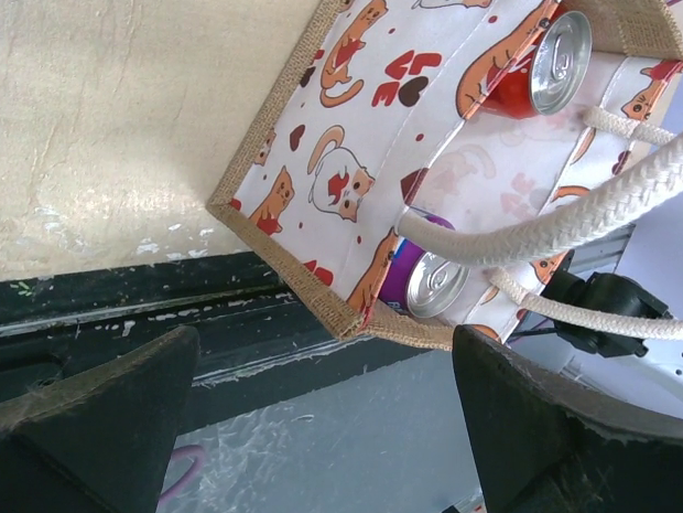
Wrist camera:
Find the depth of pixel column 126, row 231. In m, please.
Around 0.254 m.

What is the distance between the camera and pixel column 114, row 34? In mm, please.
Around 211 mm.

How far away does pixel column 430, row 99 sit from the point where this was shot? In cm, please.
Around 17.4 cm.

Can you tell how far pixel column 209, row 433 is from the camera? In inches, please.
Around 13.7 in.

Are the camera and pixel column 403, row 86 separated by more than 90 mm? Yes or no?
Yes.

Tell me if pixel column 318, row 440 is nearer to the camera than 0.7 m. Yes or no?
Yes.

